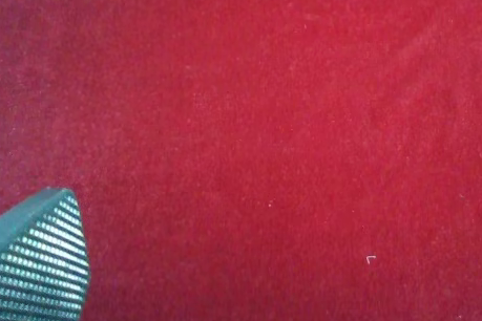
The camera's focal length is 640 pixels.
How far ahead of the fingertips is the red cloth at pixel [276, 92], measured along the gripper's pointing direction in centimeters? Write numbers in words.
twenty-eight centimetres

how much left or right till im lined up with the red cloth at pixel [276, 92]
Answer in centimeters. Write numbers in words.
three centimetres left

